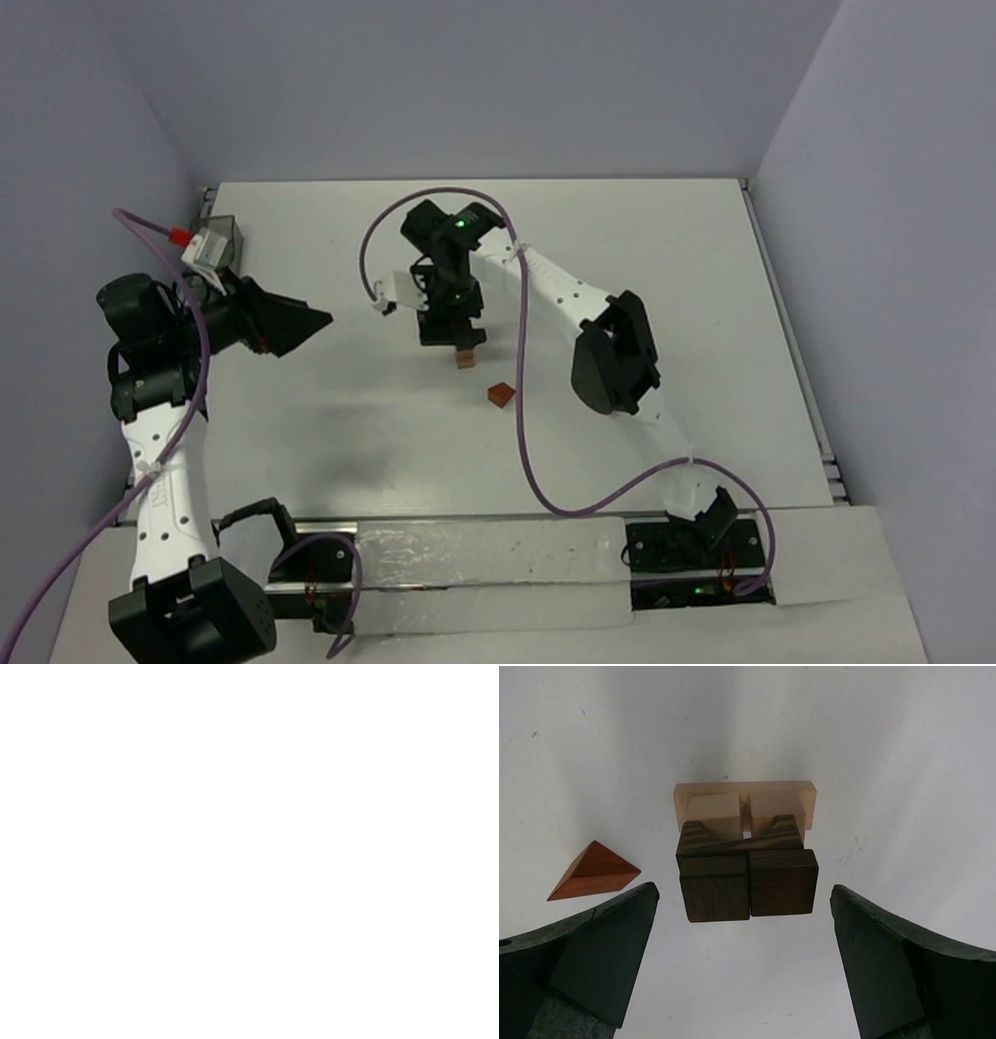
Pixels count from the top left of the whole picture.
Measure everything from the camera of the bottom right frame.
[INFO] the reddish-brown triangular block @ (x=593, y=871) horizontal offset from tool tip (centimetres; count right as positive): -10.3
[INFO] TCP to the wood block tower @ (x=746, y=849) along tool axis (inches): 0.4
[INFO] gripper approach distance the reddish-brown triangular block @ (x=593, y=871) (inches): 1.5
